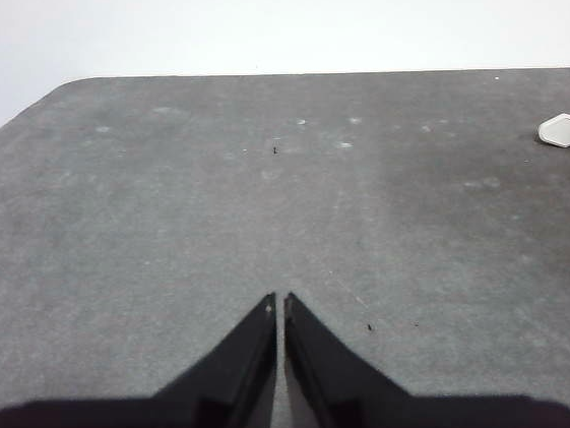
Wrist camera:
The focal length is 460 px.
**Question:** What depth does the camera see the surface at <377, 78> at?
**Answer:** Estimated at 27 inches.

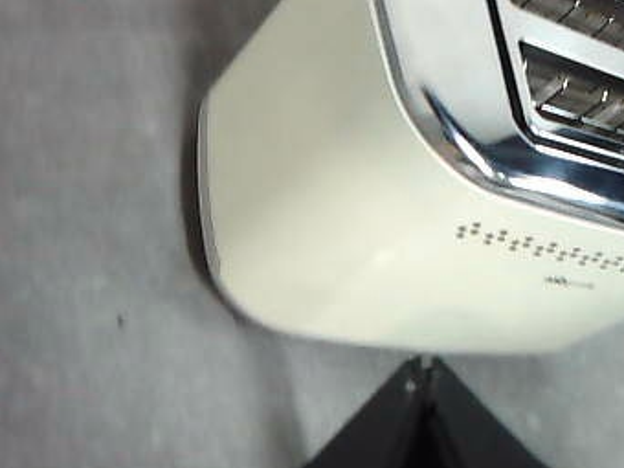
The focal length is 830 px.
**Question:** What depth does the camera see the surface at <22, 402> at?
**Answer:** Estimated at 14 inches.

